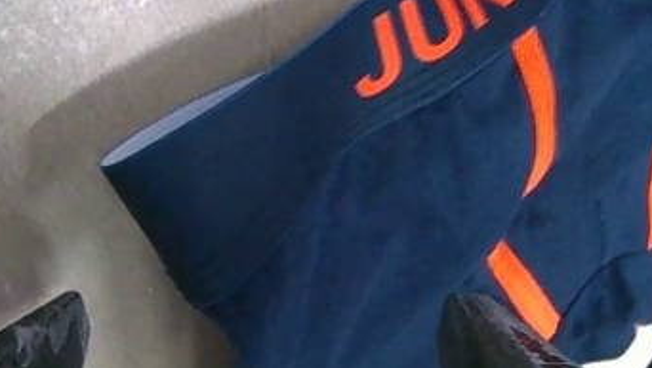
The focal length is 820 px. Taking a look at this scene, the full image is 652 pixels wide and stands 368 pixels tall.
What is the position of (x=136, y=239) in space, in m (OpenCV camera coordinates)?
(-0.039, 0.011, 0.167)

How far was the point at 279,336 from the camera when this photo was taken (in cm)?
17.9

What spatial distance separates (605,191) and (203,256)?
0.573 feet

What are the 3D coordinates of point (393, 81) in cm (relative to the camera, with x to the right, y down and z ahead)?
(1.5, -2.3, 18.4)

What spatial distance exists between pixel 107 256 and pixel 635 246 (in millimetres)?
226

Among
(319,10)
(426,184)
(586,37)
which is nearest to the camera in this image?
(319,10)

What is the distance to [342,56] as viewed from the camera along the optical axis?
0.173 meters

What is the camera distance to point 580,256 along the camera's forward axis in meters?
0.286

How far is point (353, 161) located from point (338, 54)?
2.5 cm

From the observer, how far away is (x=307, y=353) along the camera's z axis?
190 mm

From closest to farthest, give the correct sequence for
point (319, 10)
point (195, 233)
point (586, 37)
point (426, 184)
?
point (195, 233) < point (319, 10) < point (426, 184) < point (586, 37)

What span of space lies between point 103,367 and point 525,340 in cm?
9.3

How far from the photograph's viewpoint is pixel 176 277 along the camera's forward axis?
156mm

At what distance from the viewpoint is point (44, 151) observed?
0.480 feet

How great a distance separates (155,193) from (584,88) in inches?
5.68

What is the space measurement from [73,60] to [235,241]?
46mm

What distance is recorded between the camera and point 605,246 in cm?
29.8

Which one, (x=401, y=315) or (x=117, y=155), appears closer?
(x=117, y=155)

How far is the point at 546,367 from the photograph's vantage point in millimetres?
108

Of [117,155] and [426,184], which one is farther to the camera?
[426,184]

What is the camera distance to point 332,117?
175 millimetres

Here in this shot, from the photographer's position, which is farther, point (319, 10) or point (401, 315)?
point (401, 315)

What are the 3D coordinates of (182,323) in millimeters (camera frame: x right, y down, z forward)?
(-32, 31, 183)
